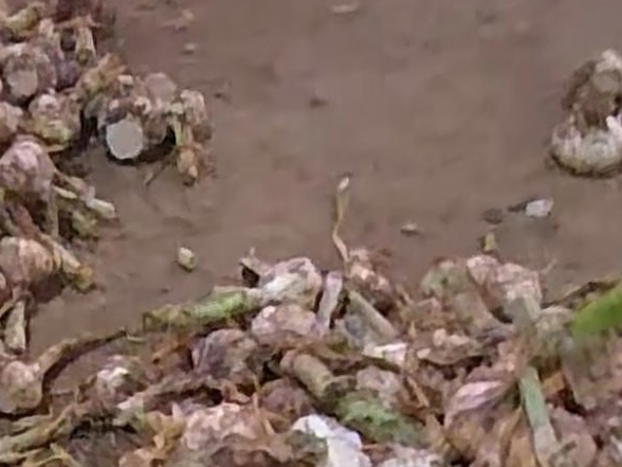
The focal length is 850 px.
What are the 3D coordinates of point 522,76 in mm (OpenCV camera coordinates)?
(212, -163, 1019)

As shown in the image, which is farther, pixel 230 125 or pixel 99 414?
pixel 230 125

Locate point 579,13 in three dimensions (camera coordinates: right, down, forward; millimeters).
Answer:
(282, -240, 1088)

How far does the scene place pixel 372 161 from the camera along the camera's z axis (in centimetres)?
81.6

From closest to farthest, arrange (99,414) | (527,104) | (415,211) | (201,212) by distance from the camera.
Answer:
(99,414), (201,212), (415,211), (527,104)

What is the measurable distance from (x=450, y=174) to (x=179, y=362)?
0.374 m

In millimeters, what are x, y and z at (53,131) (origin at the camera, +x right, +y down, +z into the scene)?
(-225, -91, 732)

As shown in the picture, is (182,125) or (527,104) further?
(527,104)

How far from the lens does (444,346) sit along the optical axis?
0.531m

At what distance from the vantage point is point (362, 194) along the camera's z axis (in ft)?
2.658

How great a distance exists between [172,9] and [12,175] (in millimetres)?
437

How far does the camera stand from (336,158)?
807 millimetres

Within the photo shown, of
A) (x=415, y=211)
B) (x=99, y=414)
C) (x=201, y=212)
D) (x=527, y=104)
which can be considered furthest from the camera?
(x=527, y=104)

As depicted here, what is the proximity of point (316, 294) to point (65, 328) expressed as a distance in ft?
0.628

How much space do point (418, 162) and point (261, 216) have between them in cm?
16.5

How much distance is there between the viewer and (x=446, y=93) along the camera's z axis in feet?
3.226

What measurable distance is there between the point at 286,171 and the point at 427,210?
0.133m

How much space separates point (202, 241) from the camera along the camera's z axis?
723 mm

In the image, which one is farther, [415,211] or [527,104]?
[527,104]

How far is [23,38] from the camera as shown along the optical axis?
33.25 inches

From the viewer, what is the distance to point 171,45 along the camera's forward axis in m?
0.991

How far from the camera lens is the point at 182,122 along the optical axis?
0.819m

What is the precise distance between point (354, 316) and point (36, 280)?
24.3 centimetres
